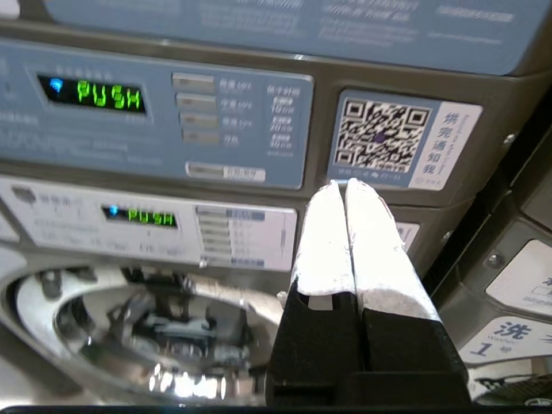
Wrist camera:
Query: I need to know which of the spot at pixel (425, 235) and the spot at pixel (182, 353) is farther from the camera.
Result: The spot at pixel (182, 353).
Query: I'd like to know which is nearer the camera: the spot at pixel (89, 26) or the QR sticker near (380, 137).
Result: The spot at pixel (89, 26).
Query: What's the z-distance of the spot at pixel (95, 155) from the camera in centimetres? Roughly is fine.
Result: Around 31 cm.
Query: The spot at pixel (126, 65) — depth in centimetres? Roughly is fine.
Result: Around 25 cm.
